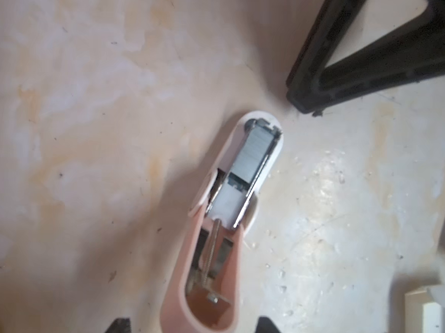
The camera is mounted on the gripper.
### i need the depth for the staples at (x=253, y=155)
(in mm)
approximately 138 mm

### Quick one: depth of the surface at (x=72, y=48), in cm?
approximately 13.3 cm

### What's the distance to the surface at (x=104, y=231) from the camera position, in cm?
approximately 13.1 cm

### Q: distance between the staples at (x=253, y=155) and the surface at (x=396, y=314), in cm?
approximately 12.7 cm

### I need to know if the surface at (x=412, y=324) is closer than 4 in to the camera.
no

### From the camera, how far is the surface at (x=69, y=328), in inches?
approximately 4.9 in

